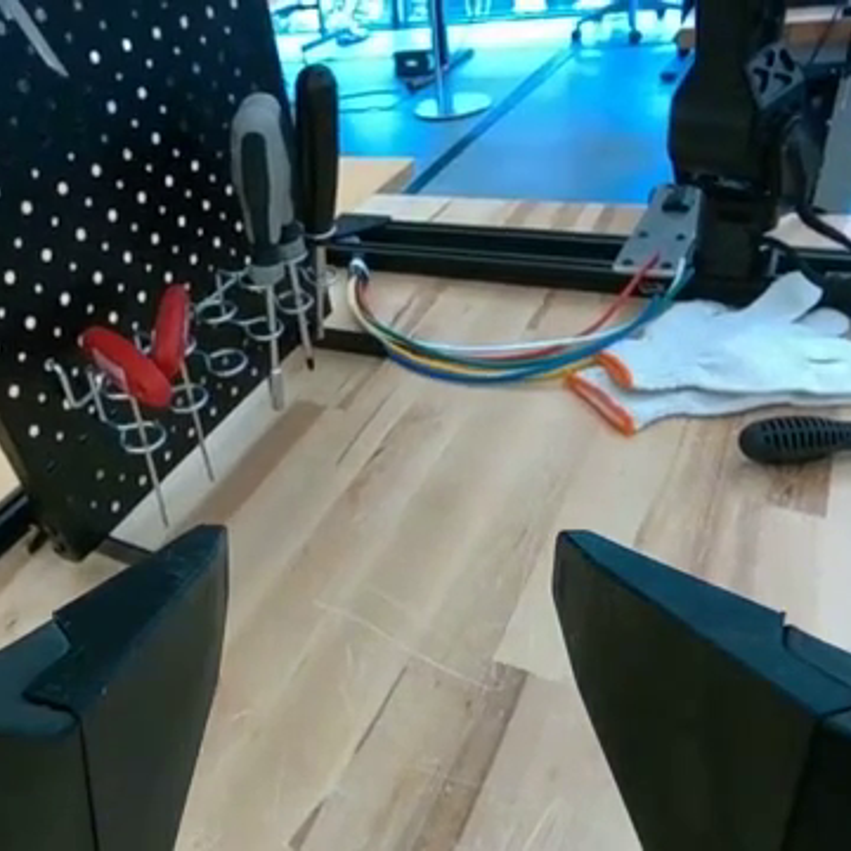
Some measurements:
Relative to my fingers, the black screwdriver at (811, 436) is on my right.
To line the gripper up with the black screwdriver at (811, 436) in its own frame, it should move 27.1 centimeters right and 9.7 centimeters down.
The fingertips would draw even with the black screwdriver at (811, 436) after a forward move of 31.6 centimeters.
